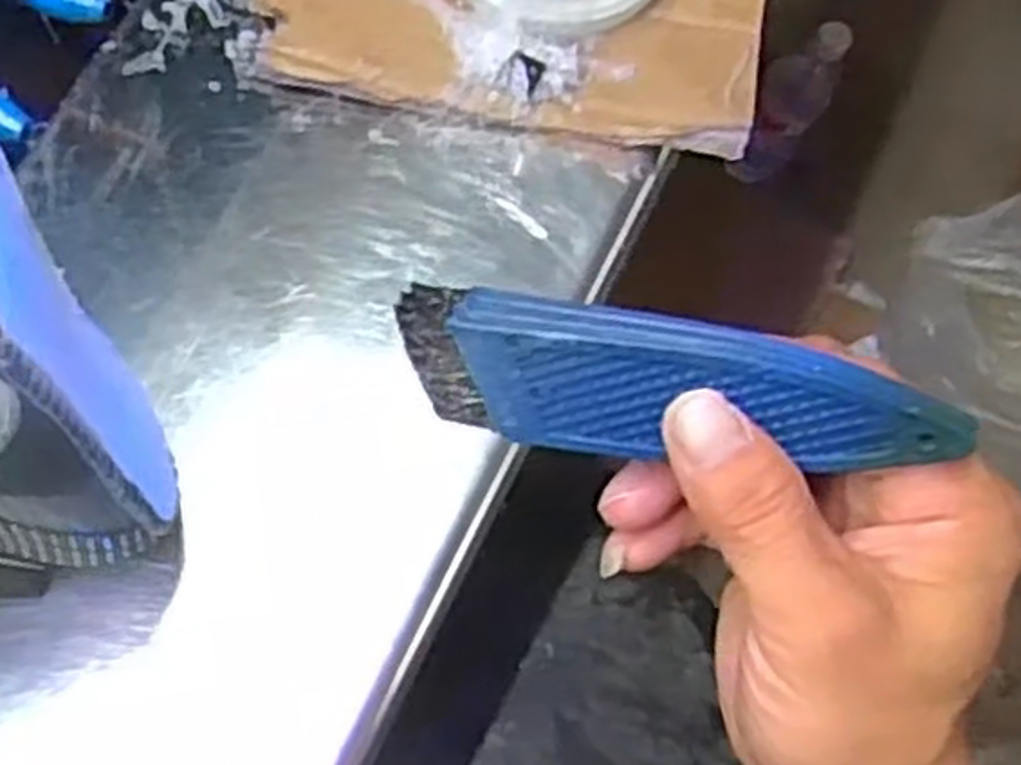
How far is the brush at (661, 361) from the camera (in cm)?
28.8
